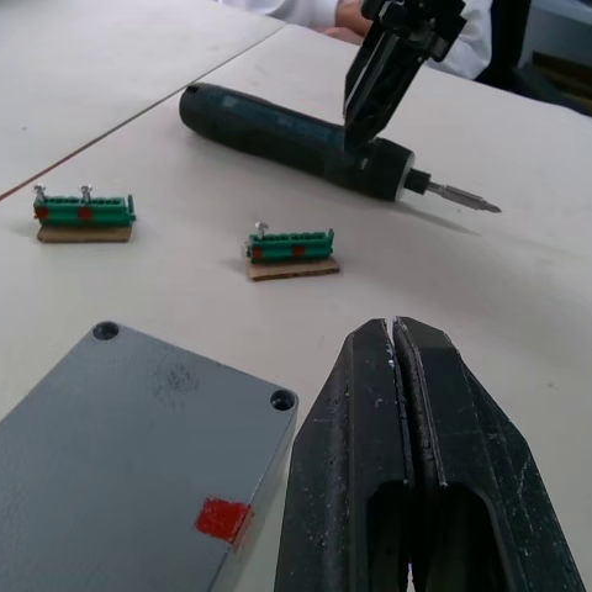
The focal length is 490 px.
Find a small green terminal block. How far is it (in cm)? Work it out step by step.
Location: (85, 210)
Edges: (84, 185), (84, 226)
Apparent size = 226 - 185 = 41 px
Real size: about 2.1 cm
Distance from the camera = focal length * real size / apparent size = 490 * 2.1 / 41 = 25.1 cm
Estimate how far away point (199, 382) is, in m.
0.147
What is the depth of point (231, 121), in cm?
33.3
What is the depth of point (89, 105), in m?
0.356
